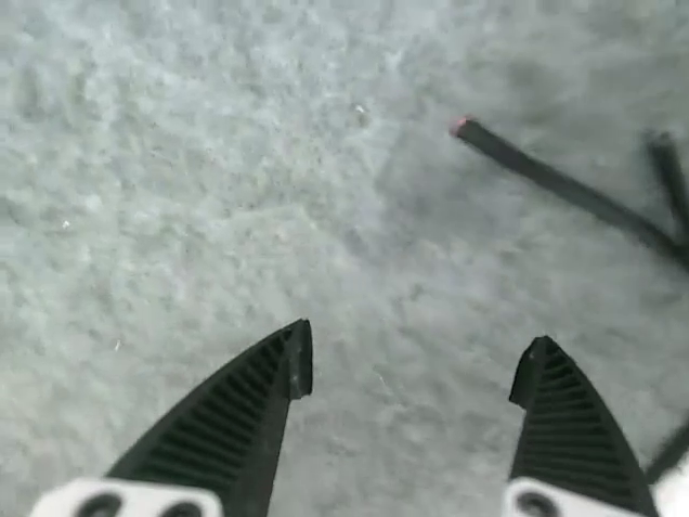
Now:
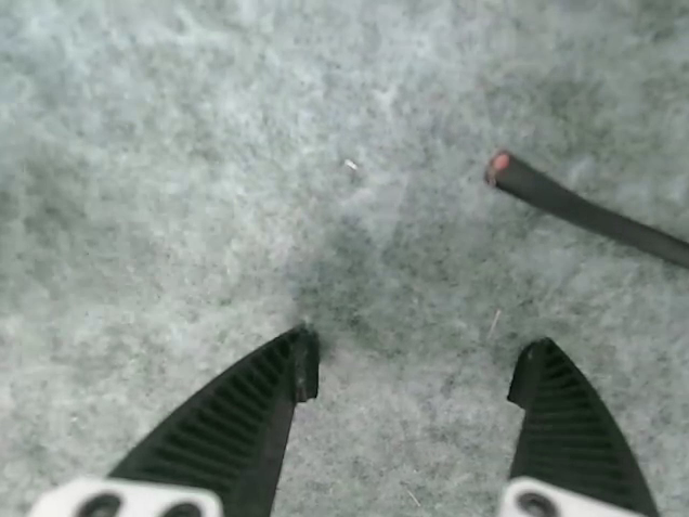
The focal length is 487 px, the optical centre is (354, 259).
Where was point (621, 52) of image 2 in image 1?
[579, 46]
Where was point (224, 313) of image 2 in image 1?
[251, 213]
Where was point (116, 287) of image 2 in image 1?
[172, 182]
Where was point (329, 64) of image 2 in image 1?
[354, 28]
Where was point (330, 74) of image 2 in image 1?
[353, 36]
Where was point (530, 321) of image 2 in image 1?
[483, 250]
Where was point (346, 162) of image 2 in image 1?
[356, 106]
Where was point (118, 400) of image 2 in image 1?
[164, 270]
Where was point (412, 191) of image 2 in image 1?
[403, 135]
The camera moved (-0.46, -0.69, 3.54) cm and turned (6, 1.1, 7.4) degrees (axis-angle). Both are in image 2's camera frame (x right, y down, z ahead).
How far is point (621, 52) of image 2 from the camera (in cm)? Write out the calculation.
Match in image 1: (579, 46)
Lens distortion: small
Corrected for the turn = (579, 46) rotated by (-6, -1.1, -7.4) degrees = (534, 81)
Shift in x = 534 - 621 = -87 px
Pixels from centre = 534 - 354 = 180 px
Depth = (focal length * move right - pixels from centre * move ahead) / shift = (487 * (-0.46) - 180 * 3.54) / (-87) = (-224.02 - 637.2) / (-87) = -861.22 / (-87) = 9.9 cm
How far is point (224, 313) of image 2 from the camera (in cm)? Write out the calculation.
Match in image 1: (251, 213)
Lens distortion: small
Corrected for the turn = (251, 213) rotated by (-6, -1.1, -7.4) degrees = (240, 278)
Shift in y = 278 - 313 = -35 px
Pixels from centre = 278 - 259 = 19 px
Depth = (focal length * move down - pixels from centre * move ahead) / shift = (487 * (-0.69) - 19 * 3.54) / (-35) = (-336.03 - 67.26) / (-35) = -403.29 / (-35) = 11.5 cm
